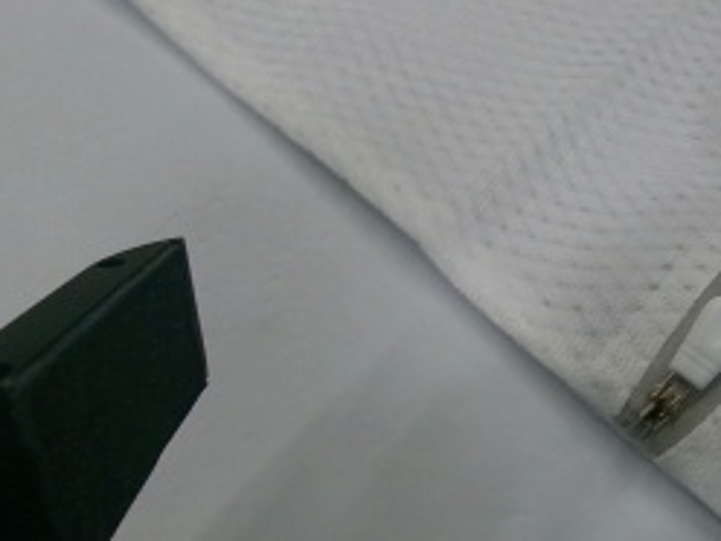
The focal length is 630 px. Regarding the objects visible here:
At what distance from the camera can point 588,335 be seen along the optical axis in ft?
0.468

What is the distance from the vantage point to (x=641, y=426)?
0.131m

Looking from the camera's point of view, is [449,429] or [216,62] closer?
[449,429]

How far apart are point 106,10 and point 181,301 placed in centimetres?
14.9

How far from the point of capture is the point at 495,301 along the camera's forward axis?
0.149m

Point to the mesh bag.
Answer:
[524, 155]

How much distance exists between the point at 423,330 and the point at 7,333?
9.1 centimetres

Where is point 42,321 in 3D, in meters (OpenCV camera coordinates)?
(-0.035, 0.006, 0.075)

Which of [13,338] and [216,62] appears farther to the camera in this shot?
[216,62]

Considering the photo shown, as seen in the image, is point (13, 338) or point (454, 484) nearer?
point (13, 338)

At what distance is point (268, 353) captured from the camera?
0.147 meters

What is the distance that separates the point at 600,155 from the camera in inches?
6.63

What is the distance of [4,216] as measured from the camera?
0.169m

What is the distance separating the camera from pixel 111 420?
78 mm

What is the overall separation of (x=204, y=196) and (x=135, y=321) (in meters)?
0.090

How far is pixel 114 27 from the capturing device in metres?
0.202

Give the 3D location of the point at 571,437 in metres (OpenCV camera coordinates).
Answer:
(0.046, 0.037, 0.133)

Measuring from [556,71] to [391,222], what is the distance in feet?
0.238
